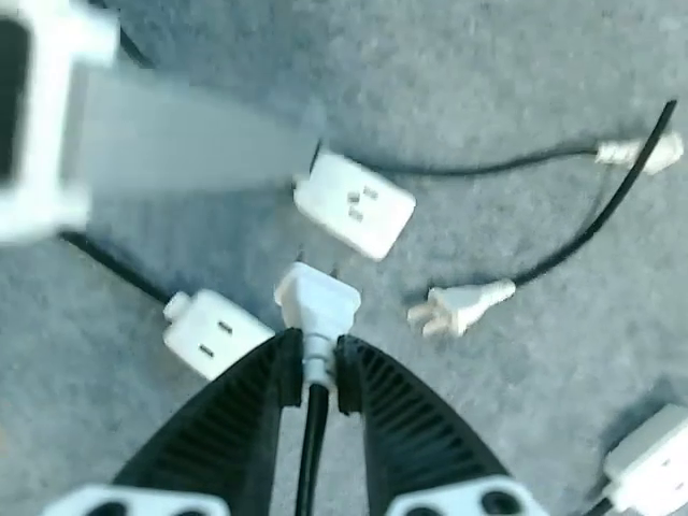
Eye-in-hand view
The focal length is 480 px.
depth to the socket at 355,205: 0.208 m
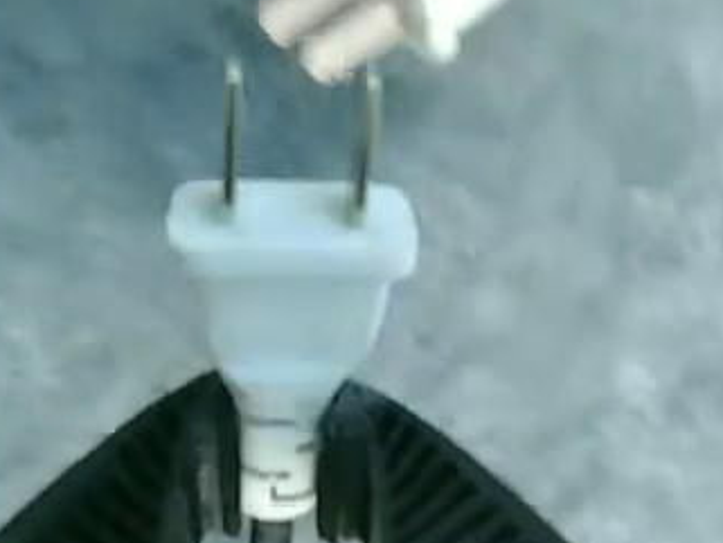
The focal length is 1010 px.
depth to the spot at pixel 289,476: 0.127 m
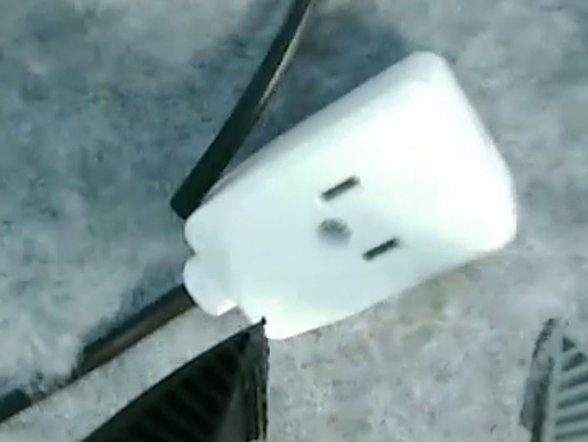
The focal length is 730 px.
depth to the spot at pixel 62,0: 0.143 m
